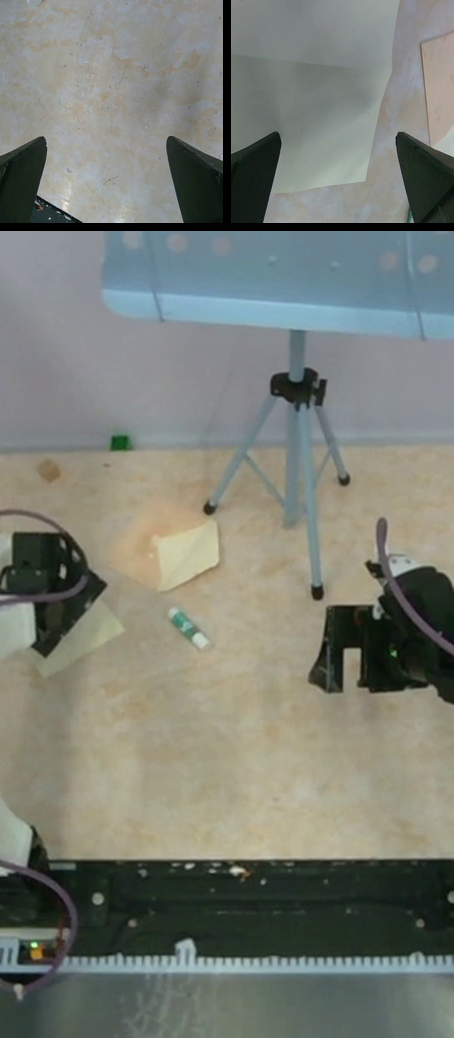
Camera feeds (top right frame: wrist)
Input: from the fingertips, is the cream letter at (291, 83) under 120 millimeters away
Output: yep
